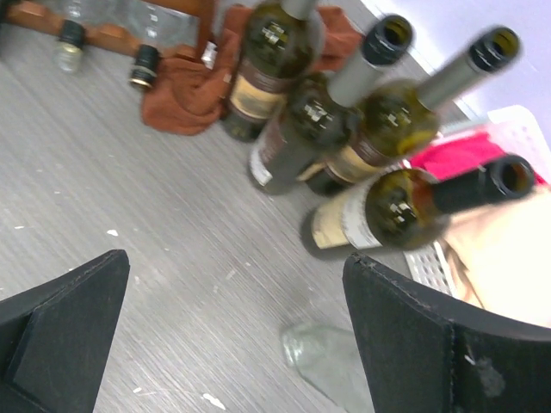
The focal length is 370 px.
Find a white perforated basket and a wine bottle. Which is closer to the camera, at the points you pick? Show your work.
White perforated basket: at (509, 124), depth ≈ 48.9 cm
Wine bottle: at (393, 211), depth ≈ 30.0 cm
Depths: 30.0 < 48.9
Closer to the camera: wine bottle
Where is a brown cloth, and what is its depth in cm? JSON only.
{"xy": [182, 102], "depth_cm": 46.7}
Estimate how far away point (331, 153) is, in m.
0.331
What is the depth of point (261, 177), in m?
0.441
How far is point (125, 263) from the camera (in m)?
0.148
